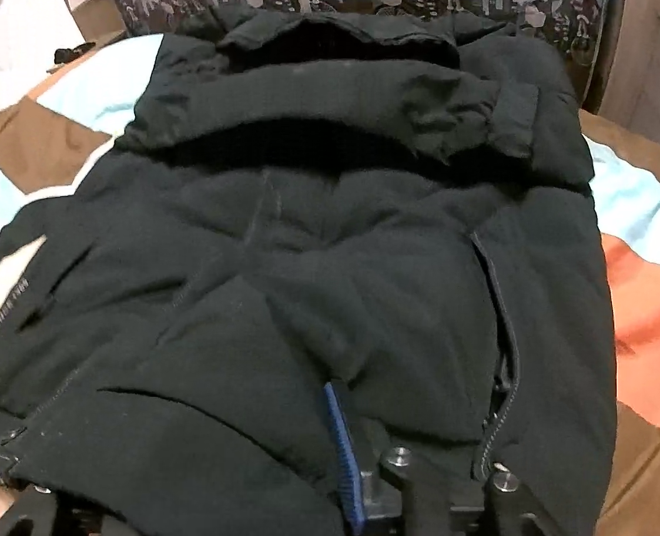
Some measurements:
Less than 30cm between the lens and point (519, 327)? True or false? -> True
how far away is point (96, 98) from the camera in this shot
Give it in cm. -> 44.9cm
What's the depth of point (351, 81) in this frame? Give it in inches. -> 11.0in
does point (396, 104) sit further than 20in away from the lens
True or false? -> False
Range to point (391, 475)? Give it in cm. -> 7.4cm
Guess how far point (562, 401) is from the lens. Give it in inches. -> 6.6in
